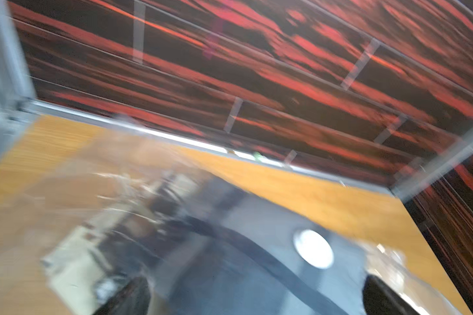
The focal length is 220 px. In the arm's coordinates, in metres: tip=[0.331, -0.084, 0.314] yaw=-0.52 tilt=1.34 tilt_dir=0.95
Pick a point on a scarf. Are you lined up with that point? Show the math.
Scarf: at (235, 286)
Where the gripper would land if lowered straight down: below the picture
Error right in the picture ≈ 0.055 m
Error up in the picture ≈ 0.063 m
Picture right, in the arm's axes = (cos(yaw), sin(yaw)) = (cos(-0.52), sin(-0.52)) = (0.868, -0.497)
Picture up, in the arm's axes = (-sin(yaw), cos(yaw)) = (0.497, 0.868)
Move = error right × picture right + error up × picture up = 0.055 × (0.868, -0.497) + 0.063 × (0.497, 0.868) = (0.079, 0.027) m
Goal = tip + move = (0.331, -0.084) + (0.079, 0.027) = (0.410, -0.057) m
Length of the move = √(0.079² + 0.027²) = 0.083 m
Lined up (within 0.02 m)? 0.083 ≥ 0.02, so no
